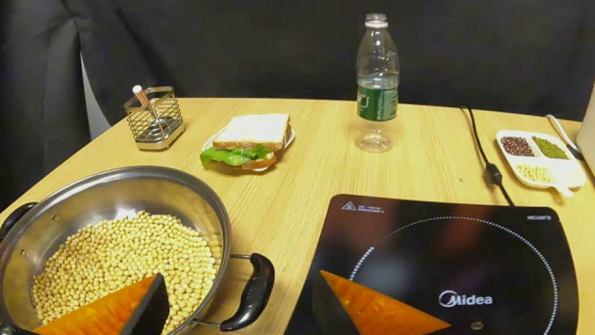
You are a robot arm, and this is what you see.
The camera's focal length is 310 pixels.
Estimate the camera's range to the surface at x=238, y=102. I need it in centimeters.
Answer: 69.1
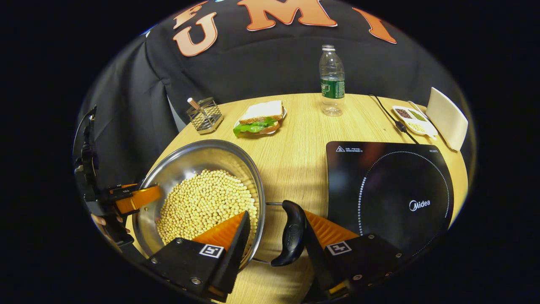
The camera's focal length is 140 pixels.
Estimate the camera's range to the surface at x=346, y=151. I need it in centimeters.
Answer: 18.3
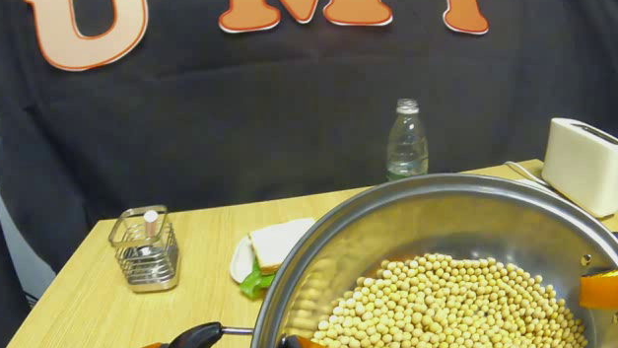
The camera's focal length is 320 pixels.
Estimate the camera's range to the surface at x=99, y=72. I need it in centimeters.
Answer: 55.0
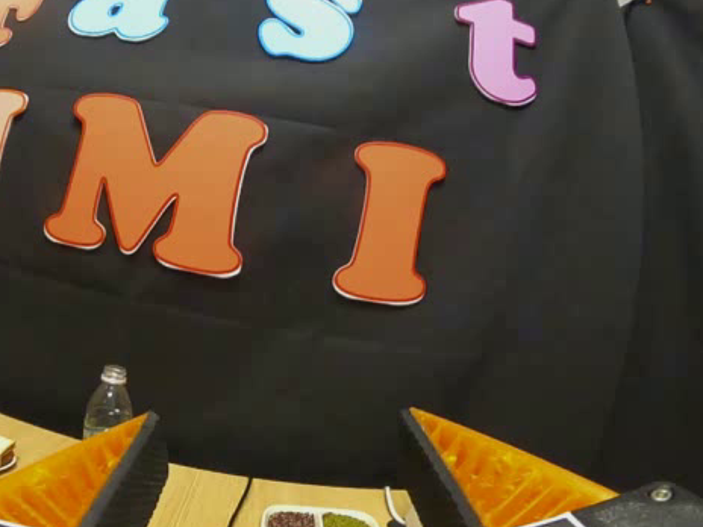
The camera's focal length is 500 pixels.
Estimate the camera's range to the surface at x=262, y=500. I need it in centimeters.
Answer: 65.0
